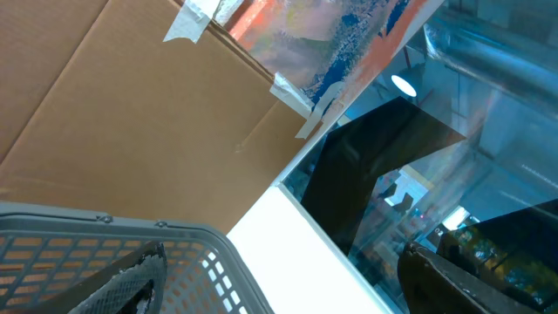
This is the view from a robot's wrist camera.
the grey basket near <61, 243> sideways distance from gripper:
12 in to the left.
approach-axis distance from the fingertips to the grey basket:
9 in.
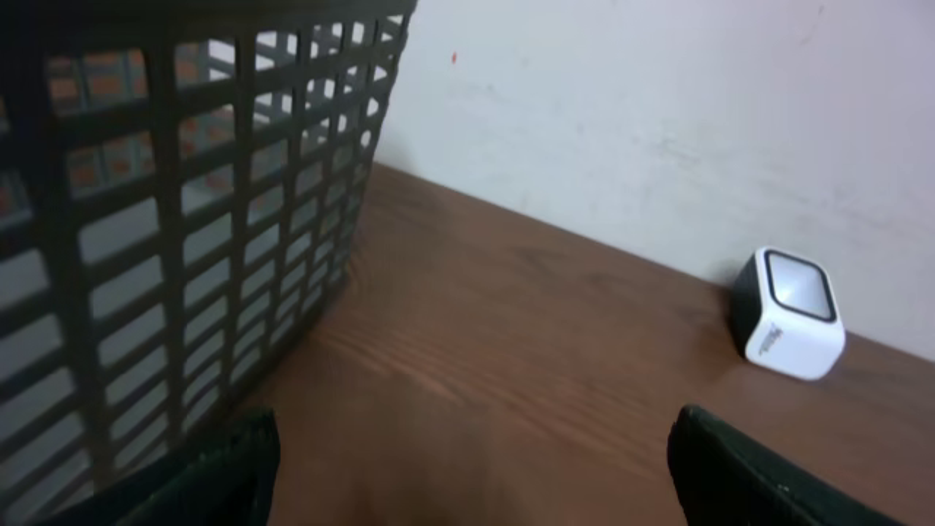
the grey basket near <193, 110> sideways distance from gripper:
3 in to the left.
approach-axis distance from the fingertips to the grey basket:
3 in.
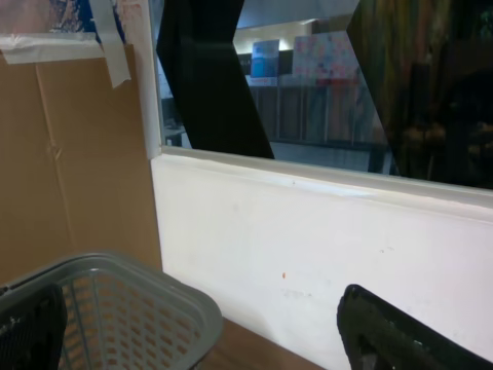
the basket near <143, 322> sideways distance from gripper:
3 in to the left.
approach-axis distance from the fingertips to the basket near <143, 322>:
11 in.
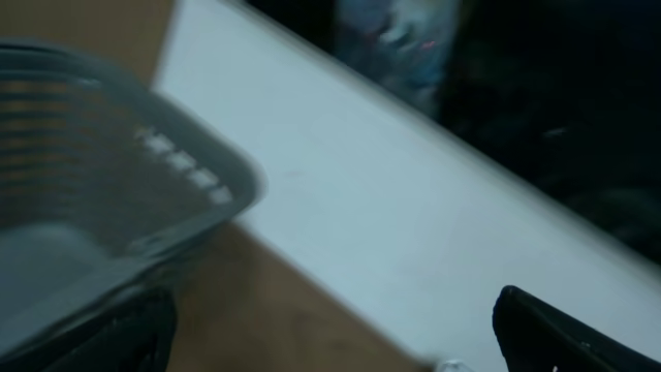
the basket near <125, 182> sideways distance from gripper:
10 in to the left.
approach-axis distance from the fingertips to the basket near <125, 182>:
12 in.
